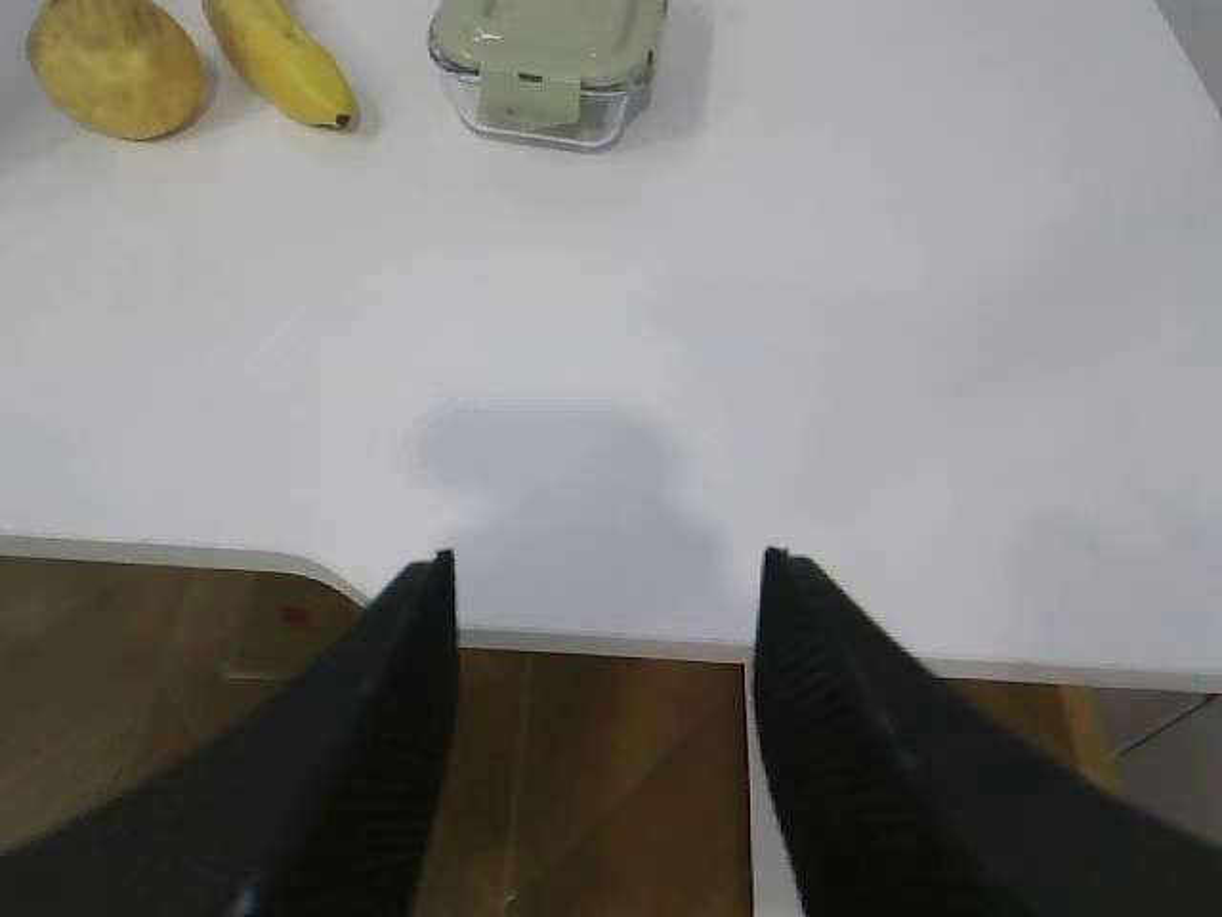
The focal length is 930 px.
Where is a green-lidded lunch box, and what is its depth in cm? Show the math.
Position in the image: (545, 69)
Endpoints: (442, 75), (653, 75)
Size in pixels = 653 - 442 = 211 px
Physical size ≈ 9.7 cm
Depth = focal length · physical size / size in pixels = 930 · 9.7 / 211 = 42.8 cm
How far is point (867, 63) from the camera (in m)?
0.53
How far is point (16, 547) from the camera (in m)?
0.33
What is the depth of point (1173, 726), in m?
0.97
